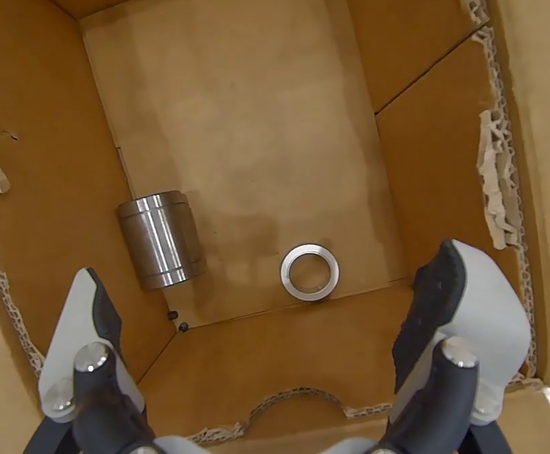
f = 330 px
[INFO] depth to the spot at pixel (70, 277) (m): 0.186
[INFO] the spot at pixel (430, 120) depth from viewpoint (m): 0.178
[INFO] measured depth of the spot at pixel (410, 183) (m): 0.229
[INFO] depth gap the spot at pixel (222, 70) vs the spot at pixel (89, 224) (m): 0.056
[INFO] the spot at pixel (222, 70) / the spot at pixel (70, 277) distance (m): 0.196
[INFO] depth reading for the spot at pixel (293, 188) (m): 0.281
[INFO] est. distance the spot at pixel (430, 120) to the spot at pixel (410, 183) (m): 0.059
